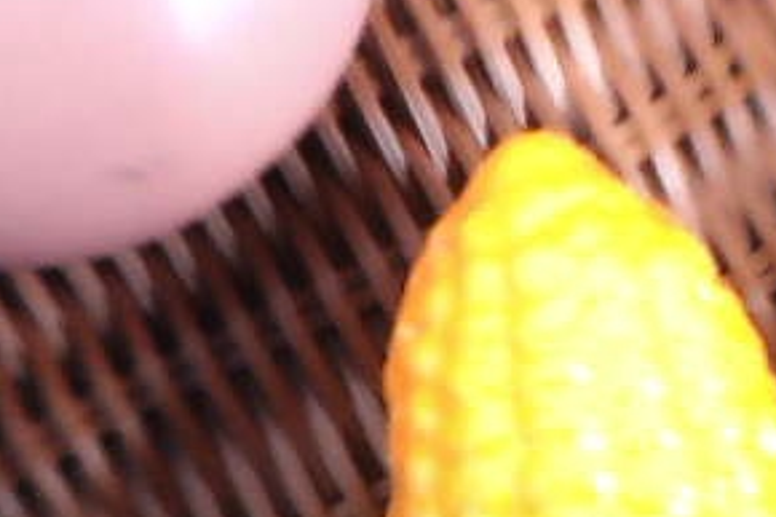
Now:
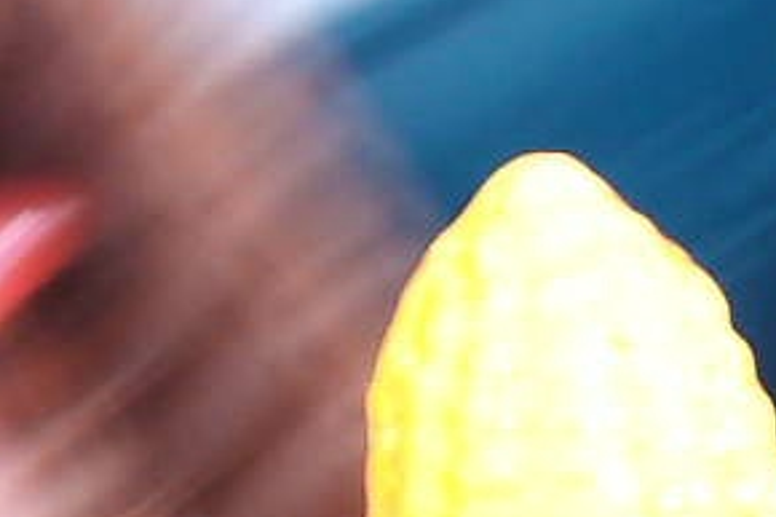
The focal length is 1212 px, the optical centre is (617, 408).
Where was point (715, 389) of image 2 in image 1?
moved
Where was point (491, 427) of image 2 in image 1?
moved
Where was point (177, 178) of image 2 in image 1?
out of view
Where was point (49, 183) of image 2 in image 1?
out of view
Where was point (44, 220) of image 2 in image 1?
out of view
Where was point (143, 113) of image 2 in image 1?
out of view
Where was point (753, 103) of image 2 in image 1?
out of view
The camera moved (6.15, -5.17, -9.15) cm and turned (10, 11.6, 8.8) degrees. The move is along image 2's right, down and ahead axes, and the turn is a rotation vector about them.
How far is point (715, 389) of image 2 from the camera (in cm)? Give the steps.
In image 1: it moved, so can't triangulate
Depth ≈ 10.8 cm
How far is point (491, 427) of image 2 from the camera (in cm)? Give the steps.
In image 1: it moved, so can't triangulate
Depth ≈ 10.2 cm
